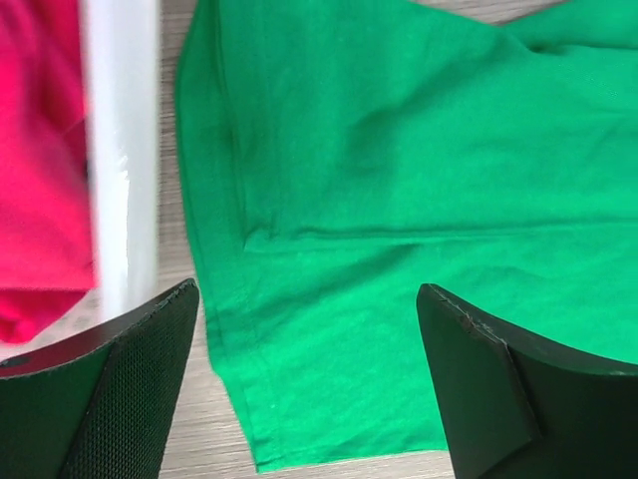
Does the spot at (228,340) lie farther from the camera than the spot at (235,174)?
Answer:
yep
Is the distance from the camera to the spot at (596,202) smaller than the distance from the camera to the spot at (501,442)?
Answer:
nope
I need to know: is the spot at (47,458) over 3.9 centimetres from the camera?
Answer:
yep
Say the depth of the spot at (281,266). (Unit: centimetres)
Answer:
23.2
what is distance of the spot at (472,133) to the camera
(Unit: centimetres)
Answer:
20.9
